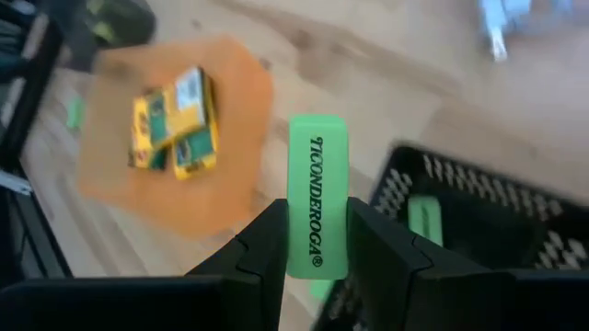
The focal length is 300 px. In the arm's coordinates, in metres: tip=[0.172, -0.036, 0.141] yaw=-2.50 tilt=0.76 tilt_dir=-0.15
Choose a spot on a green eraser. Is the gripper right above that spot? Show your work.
Green eraser: at (317, 194)
Spot straight below the gripper: (322, 214)
Error right in the image ≈ 0.003 m
Error up in the image ≈ 0.007 m
Image right, in the arm's axes = (cos(yaw), sin(yaw)) = (cos(-2.50), sin(-2.50)) = (-0.801, -0.598)
Image up, in the arm's axes = (-sin(yaw), cos(yaw)) = (0.598, -0.801)
Move = error right × image right + error up × image up = 0.003 × (-0.801, -0.598) + 0.007 × (0.598, -0.801) = (0.002, -0.007) m
New position = tip + move = (0.172, -0.036) + (0.002, -0.007) = (0.174, -0.043) m
Distance to move = √(0.002² + (-0.007)²) = 0.007 m
Lined up (within 0.02 m)? 0.007 < 0.02, so yes
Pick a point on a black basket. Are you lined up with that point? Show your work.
Black basket: at (479, 211)
Spot straight below the gripper: (322, 214)
Error right in the image ≈ 0.044 m
Error up in the image ≈ 0.000 m
Image right, in the arm's axes = (cos(yaw), sin(yaw)) = (cos(-2.50), sin(-2.50)) = (-0.801, -0.598)
Image up, in the arm's axes = (-sin(yaw), cos(yaw)) = (0.598, -0.801)
Move = error right × image right + error up × image up = 0.044 × (-0.801, -0.598) + 0.000 × (0.598, -0.801) = (-0.035, -0.026) m
New position = tip + move = (0.172, -0.036) + (-0.035, -0.026) = (0.137, -0.062) m
Distance to move = √((-0.035)² + (-0.026)²) = 0.044 m
Lined up (within 0.02 m)? 0.044 ≥ 0.02, so no
